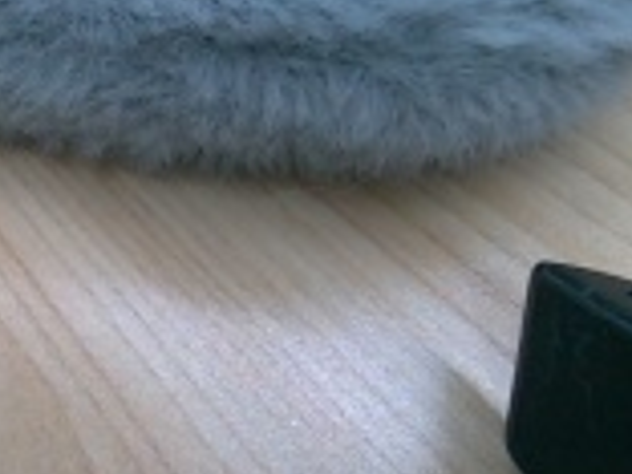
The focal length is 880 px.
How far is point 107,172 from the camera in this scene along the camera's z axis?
0.12 m

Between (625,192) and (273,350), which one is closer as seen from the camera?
(273,350)

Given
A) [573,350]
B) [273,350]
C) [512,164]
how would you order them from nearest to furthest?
[573,350]
[273,350]
[512,164]

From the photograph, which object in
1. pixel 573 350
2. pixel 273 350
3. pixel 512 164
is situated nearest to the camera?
pixel 573 350

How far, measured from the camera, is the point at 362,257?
119 mm

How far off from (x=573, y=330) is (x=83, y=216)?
60 millimetres

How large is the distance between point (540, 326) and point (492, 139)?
0.03 meters

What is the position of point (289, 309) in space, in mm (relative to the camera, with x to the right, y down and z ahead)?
(-4, 9, 113)

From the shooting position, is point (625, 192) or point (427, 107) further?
point (625, 192)

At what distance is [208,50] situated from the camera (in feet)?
0.34

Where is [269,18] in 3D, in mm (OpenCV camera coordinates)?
(-5, -24, 100)

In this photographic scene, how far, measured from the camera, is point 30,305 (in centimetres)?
10.5

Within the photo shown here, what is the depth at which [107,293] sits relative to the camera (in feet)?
0.36

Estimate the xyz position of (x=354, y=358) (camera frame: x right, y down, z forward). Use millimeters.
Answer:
(4, 15, 111)

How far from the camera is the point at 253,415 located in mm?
105

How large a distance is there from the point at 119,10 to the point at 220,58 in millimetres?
13

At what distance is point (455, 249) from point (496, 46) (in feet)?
0.09

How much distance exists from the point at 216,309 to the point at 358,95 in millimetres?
31

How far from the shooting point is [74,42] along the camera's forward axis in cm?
10.1

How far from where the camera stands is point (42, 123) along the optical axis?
11.0 cm

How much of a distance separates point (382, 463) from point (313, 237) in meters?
0.03

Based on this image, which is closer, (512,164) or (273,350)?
(273,350)

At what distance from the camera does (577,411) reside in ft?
0.28
